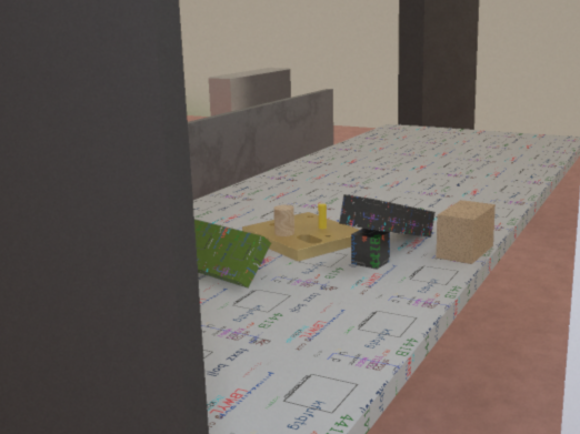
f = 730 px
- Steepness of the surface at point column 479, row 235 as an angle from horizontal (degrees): 90
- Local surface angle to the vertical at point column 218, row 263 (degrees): 43
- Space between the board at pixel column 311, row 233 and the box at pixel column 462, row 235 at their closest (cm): 12.7
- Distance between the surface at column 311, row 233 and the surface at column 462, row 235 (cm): 24.5
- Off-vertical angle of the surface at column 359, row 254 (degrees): 0
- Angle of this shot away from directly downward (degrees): 74
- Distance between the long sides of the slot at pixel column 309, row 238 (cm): 2.6
